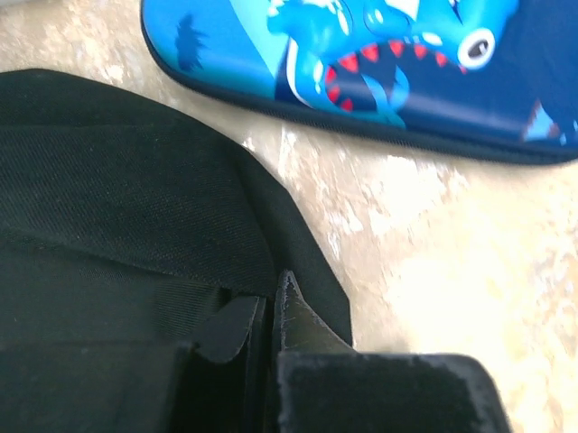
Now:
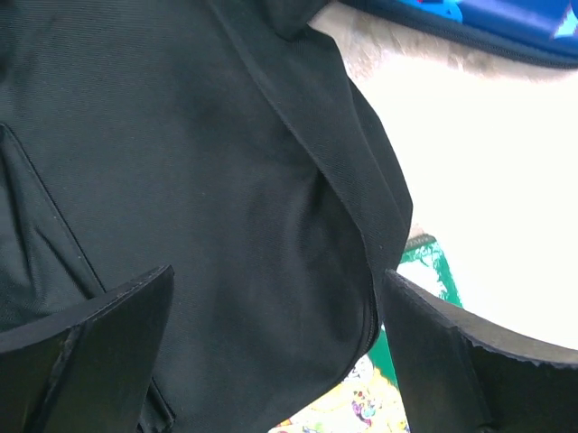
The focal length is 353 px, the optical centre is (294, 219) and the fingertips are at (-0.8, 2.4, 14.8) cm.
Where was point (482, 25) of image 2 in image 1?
[431, 130]
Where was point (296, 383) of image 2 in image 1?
out of view
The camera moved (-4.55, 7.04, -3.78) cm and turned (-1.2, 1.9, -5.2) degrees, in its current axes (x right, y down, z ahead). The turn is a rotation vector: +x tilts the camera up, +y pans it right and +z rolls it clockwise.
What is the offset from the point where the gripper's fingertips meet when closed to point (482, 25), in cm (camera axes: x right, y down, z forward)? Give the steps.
In image 1: (431, 130)
Lens distortion: small
Corrected for the turn = (431, 130) rotated by (1.2, -1.9, 5.2) degrees = (426, 135)
Shift in y = 135 - 25 = 110 px
Pixels from centre = 135 - 219 = -84 px
Depth = (focal length * move down - pixels from centre * move ahead) / shift = (353 * 7.04 - (-84) * (-3.78)) / 110 = (2485.12 - 317.52) / 110 = 2167.6 / 110 = 19.7 cm
Right of the camera: about 10.6 cm
Down from the camera: about -11.0 cm
From the fingertips = (right, down, depth) - fingertips = (10.6, -11.0, 19.7) - (-0.8, 2.4, 14.8) = (11.4, -13.4, 4.9) cm
Between the fingers? no
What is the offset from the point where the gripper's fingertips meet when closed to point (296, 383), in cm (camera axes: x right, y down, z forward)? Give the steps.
In image 1: out of view, so can't triangulate
Estimated depth: about 20.0 cm
Right of the camera = (x - centre x) * depth / focal length = (296 - 294) * 20.0 / 353 = 0.1 cm
Down from the camera = (y - centre y) * depth / focal length = (383 - 219) * 20.0 / 353 = 9.3 cm
From the fingertips = (right, down, depth) - fingertips = (0.1, 9.3, 20.0) - (-0.8, 2.4, 14.8) = (0.9, 6.9, 5.2) cm
Between the fingers? no
